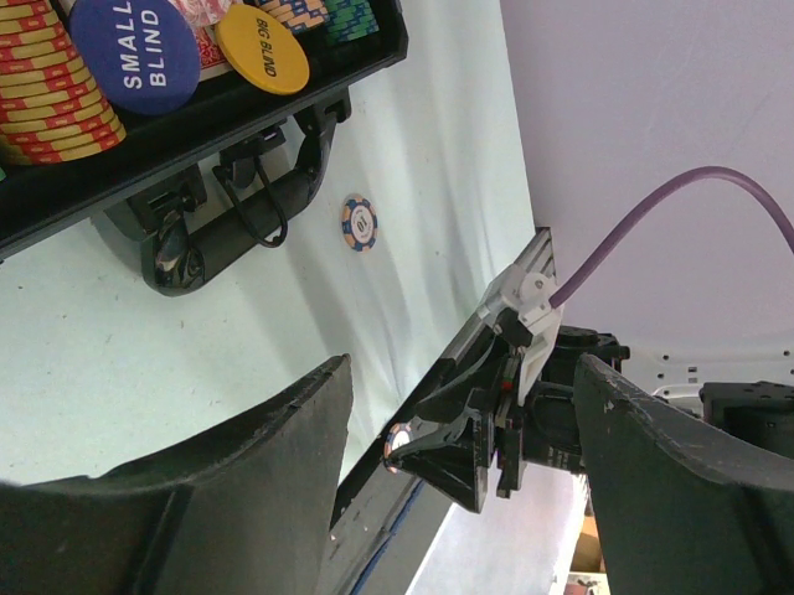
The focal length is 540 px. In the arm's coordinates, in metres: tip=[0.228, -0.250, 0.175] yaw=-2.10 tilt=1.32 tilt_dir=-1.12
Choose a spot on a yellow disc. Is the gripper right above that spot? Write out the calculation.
Yellow disc: at (261, 48)
Where the gripper would land: (93, 357)
Offset right in the picture: about 0.047 m
Offset up in the picture: about 0.148 m
Picture right, in the arm's axes = (cos(yaw), sin(yaw)) = (cos(-2.10), sin(-2.10)) = (-0.505, -0.863)
Picture up, in the arm's axes = (-sin(yaw), cos(yaw)) = (0.863, -0.505)
Move = offset right * picture right + offset up * picture up = 0.047 * (-0.505, -0.863) + 0.148 * (0.863, -0.505) = (0.104, -0.115) m
Target = tip + move = (0.228, -0.250) + (0.104, -0.115) = (0.332, -0.365) m
Distance to move = sqrt(0.104^2 + (-0.115)^2) = 0.155 m
Lined up (within 0.02 m)? 0.155 >= 0.02, so no
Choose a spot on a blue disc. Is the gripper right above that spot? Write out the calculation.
Blue disc: at (133, 36)
Where the gripper would land: (93, 357)
Offset right in the picture: about -0.012 m, ignoring height (the point only appears right of the landing spot because of the viewpoint)
Offset up in the picture: about 0.124 m
Picture right, in the arm's axes = (cos(yaw), sin(yaw)) = (cos(-2.10), sin(-2.10)) = (-0.505, -0.863)
Picture up, in the arm's axes = (-sin(yaw), cos(yaw)) = (0.863, -0.505)
Move = offset right * picture right + offset up * picture up = -0.012 * (-0.505, -0.863) + 0.124 * (0.863, -0.505) = (0.113, -0.052) m
Target = tip + move = (0.228, -0.250) + (0.113, -0.052) = (0.341, -0.302) m
Distance to move = sqrt(0.113^2 + (-0.052)^2) = 0.124 m
Lined up (within 0.02 m)? 0.124 >= 0.02, so no
